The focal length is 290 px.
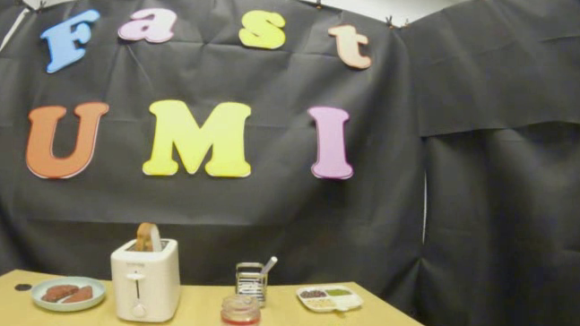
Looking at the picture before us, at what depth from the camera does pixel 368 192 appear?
1041 mm

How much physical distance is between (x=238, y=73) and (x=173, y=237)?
0.69 m

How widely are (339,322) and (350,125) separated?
0.78m

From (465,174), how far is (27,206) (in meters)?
1.54

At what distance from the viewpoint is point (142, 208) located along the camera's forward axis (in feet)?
2.60

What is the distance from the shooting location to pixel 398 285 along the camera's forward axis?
1.00 meters

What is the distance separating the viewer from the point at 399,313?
56.0 centimetres

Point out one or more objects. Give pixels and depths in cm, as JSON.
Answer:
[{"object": "divided white tray", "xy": [330, 298], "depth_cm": 62.0}, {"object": "green plate", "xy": [69, 306], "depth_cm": 40.9}, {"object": "white toaster", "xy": [144, 279], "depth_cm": 45.0}, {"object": "small metal rack", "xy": [251, 282], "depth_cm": 60.6}]

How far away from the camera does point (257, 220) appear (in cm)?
88.0

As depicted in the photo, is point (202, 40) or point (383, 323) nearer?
point (383, 323)

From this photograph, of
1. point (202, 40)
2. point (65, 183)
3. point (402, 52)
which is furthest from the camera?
point (402, 52)

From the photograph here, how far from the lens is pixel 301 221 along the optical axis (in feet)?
3.06

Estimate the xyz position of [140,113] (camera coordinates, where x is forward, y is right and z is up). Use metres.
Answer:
(0.881, -0.481, 0.214)

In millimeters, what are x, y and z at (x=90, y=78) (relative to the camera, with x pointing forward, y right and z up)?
(864, -692, 410)

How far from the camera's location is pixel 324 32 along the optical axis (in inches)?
47.10

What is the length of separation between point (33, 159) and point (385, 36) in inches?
63.46

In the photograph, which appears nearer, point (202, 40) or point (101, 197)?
point (101, 197)

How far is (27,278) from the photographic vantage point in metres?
0.53
